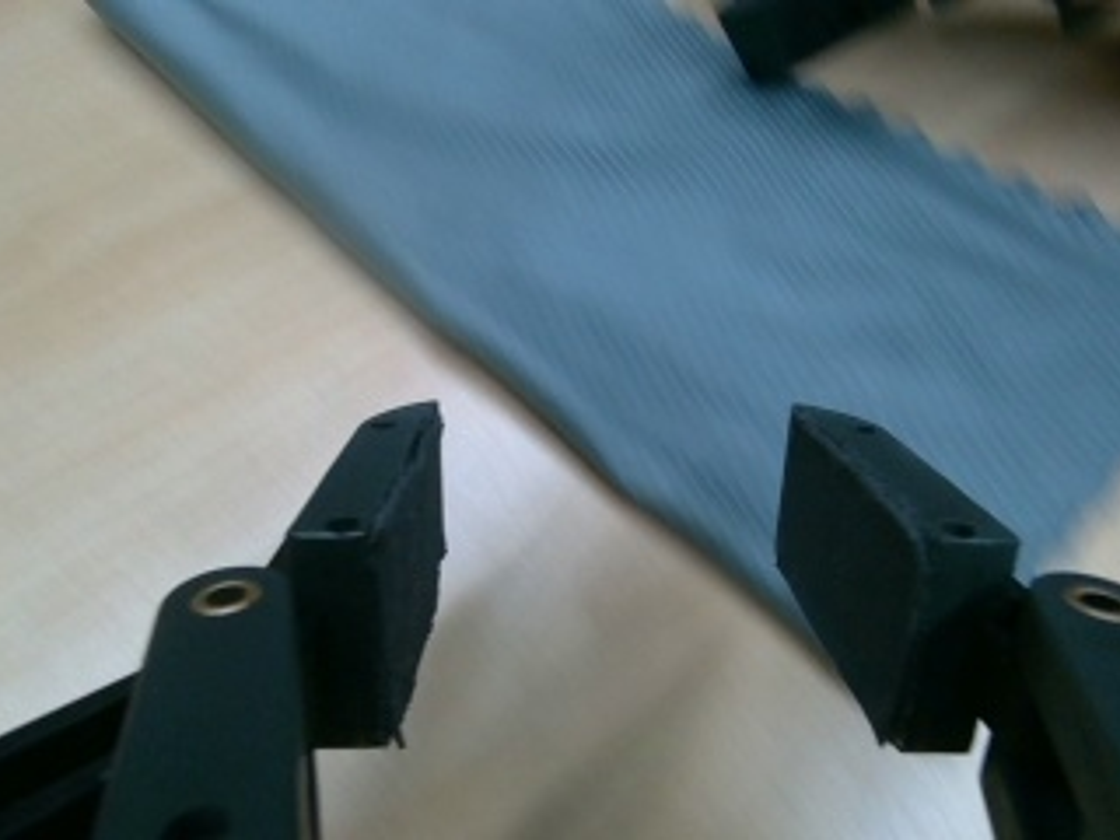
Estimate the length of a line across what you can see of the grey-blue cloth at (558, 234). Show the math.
True size ≈ 24.3 cm
Edge pixels: (128, 41), (1107, 482)
Apparent size = √((1107 - 128)² + (482 - 41)²) = 1074 px
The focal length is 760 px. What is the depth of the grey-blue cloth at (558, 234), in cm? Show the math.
Depth = focal length · true size / apparent size = 760 · 24.3 / 1074 = 17.2 cm
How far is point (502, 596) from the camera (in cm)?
12.2
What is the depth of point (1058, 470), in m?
0.14
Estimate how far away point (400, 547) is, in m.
0.08
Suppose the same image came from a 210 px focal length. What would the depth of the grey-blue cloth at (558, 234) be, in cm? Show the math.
Depth = focal length · true size / apparent size = 210 · 24.3 / 1074 = 4.8 cm
